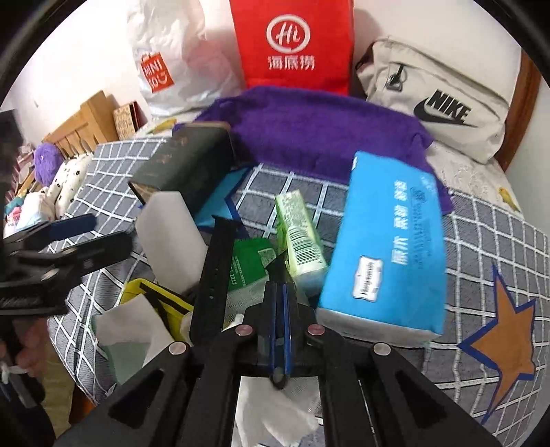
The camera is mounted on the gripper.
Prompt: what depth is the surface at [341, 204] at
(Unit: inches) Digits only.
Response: 8.8

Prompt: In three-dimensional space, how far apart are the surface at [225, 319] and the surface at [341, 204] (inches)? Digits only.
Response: 6.5

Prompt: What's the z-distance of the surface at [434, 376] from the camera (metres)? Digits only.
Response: 0.108

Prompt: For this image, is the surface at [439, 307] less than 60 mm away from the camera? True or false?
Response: False

